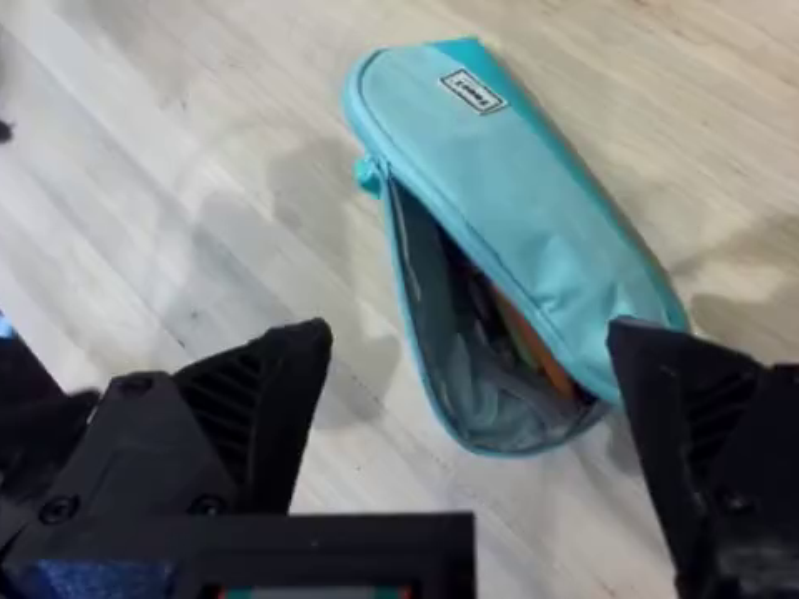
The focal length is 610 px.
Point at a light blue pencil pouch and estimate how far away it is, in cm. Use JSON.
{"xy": [500, 215], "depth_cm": 27.4}
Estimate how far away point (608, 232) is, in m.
0.286
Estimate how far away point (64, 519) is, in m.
0.107
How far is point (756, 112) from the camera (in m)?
0.301
